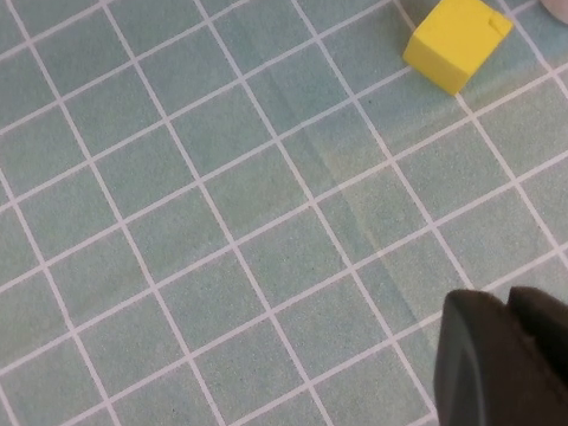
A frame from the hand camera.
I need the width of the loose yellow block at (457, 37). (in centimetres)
4.7 centimeters
